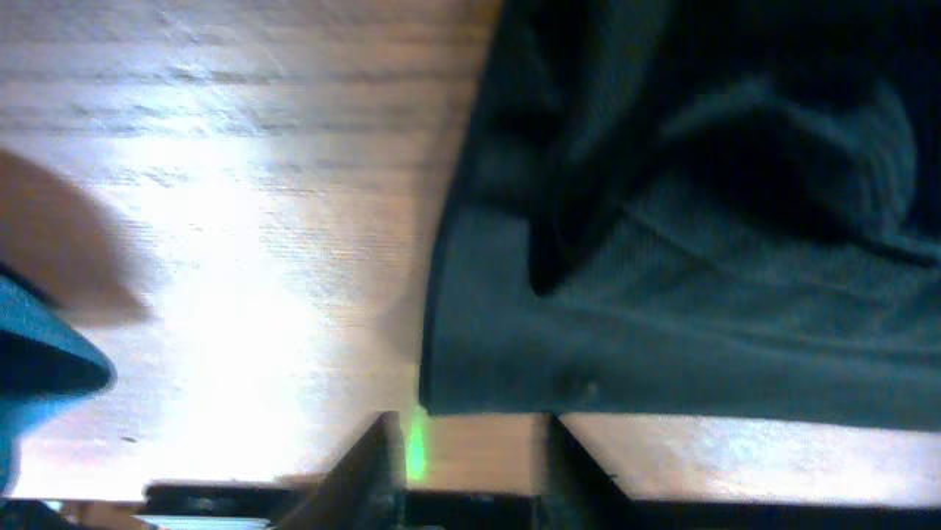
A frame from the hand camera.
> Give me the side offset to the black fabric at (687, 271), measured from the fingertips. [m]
0.053 metres to the right
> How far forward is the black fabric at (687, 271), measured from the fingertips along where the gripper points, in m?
0.033 metres
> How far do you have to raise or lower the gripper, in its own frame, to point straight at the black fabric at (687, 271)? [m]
0.020 metres up
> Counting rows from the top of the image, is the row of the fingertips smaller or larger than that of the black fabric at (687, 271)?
larger
